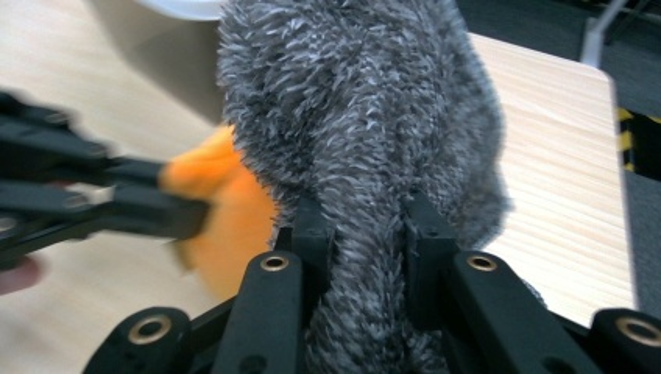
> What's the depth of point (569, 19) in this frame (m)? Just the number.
1.739
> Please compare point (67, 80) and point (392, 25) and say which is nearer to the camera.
point (392, 25)
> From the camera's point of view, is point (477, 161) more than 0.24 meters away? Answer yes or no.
no
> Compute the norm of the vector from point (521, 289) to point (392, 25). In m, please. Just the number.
0.068
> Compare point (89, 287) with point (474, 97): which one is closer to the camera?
point (474, 97)
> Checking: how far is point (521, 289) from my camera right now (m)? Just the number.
0.061
